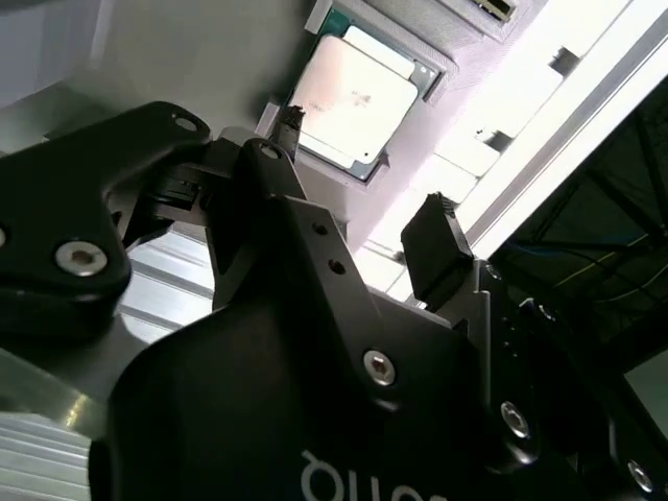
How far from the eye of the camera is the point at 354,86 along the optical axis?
15.8 cm

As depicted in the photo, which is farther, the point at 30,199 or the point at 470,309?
the point at 470,309

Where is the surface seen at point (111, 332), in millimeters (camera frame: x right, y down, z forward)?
(-36, 14, 67)

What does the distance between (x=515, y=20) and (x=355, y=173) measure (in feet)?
0.267

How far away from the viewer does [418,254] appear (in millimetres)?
146

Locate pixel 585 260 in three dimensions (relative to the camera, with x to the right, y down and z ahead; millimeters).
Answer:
(769, 34, 1245)

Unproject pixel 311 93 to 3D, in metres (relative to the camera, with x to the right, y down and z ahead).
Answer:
(-0.008, -0.060, 0.159)

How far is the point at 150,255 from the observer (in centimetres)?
23.4

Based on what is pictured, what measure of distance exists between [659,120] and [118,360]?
1.294 meters

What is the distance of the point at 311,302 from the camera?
0.076 metres

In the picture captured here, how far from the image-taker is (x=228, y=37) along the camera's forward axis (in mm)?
160

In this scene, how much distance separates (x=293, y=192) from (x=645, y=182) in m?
1.293

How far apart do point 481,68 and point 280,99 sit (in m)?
0.083

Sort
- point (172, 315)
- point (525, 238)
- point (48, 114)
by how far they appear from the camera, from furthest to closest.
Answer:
1. point (525, 238)
2. point (172, 315)
3. point (48, 114)

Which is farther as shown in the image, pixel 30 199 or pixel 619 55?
pixel 619 55

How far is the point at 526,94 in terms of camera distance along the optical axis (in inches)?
7.05

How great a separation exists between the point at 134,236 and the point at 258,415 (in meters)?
0.057

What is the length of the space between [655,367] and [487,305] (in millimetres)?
1228

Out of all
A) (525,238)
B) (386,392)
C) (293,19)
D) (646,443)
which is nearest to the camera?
(386,392)

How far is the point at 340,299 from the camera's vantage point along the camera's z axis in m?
0.077

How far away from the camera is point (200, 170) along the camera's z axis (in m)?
0.102

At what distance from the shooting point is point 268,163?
0.108 meters
